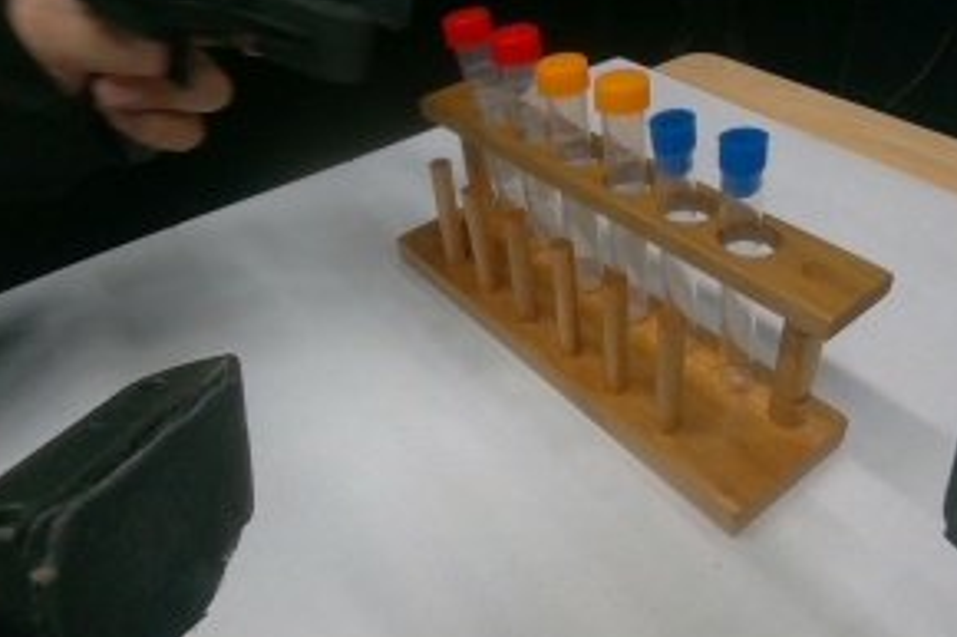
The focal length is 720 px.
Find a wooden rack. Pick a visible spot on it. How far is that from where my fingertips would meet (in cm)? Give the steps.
Where the fingertips would meet: at (580, 384), depth ≈ 11.2 cm
Wooden rack: at (730, 443), depth ≈ 27.6 cm
Forward = object depth - fingertip depth = 27.6 - 11.2 = 16.4 cm
Right of the fingertips ≈ 7.1 cm
Down from the fingertips ≈ 3.3 cm
Total distance = √(forward² + right² + down²) = √(16.4² + 7.1² + 3.3²) = 18.2 cm
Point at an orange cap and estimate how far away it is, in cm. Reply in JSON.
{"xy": [625, 87], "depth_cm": 26.3}
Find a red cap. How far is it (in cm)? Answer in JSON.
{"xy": [470, 24], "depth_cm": 31.1}
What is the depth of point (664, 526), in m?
0.268
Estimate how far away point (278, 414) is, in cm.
32.9
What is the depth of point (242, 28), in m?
0.244
